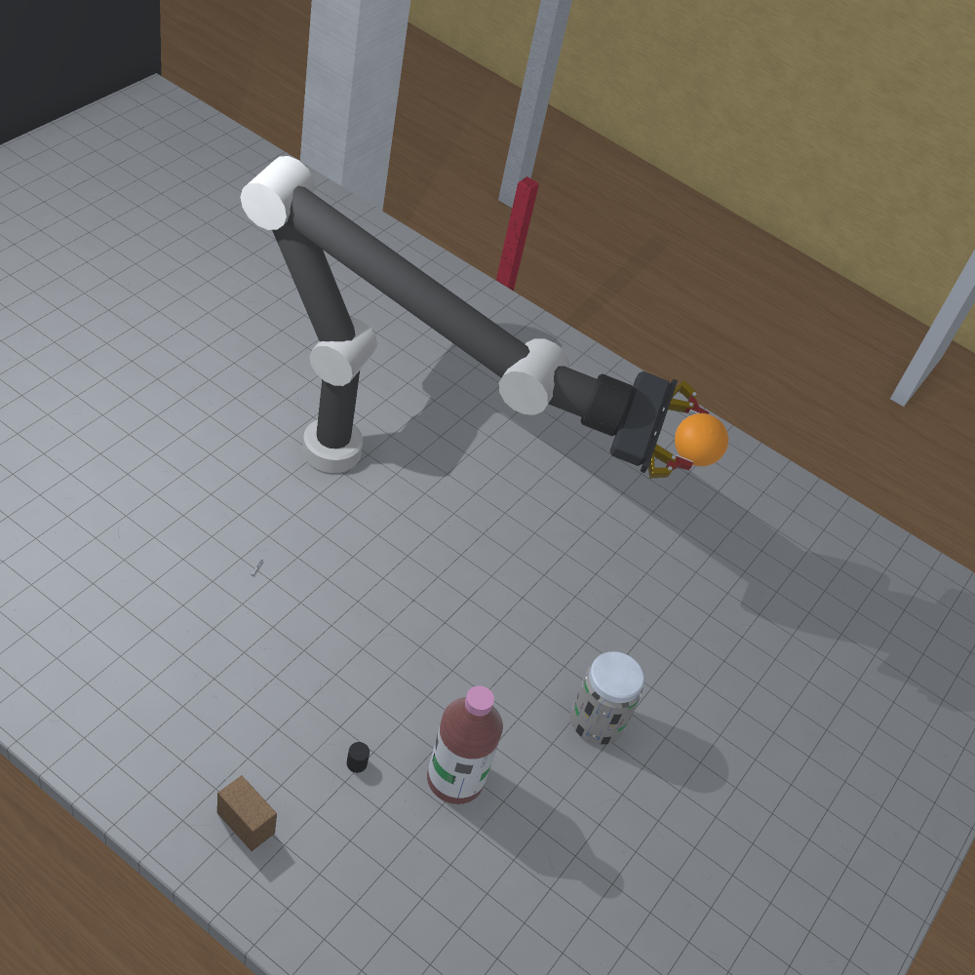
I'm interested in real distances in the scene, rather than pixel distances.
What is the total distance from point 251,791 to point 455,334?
1.857 feet

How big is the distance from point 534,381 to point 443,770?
17.87 inches

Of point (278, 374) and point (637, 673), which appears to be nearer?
point (637, 673)

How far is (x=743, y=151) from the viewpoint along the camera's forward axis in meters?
3.79

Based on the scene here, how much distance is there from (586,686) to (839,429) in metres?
2.03

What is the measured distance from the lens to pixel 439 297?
150.8 centimetres

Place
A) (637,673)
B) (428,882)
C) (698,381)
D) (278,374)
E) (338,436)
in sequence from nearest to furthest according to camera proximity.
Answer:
1. (428,882)
2. (637,673)
3. (338,436)
4. (278,374)
5. (698,381)

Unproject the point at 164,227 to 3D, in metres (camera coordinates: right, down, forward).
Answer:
(-0.523, -0.420, 2.082)

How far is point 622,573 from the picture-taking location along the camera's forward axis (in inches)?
69.54

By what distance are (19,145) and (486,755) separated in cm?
138.2

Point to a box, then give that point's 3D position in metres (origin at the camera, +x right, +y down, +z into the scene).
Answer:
(247,812), at (-0.260, 0.351, 1.391)

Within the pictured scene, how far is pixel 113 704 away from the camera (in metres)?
1.50

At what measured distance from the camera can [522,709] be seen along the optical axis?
159.5cm

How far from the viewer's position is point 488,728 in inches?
55.26

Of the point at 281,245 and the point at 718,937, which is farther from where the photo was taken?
the point at 281,245

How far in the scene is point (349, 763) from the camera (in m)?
1.49

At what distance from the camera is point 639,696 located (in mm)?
1526

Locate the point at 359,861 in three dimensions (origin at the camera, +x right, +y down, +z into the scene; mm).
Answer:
(-142, 415, 1428)

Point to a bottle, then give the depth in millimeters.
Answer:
(465, 747), 1403 millimeters
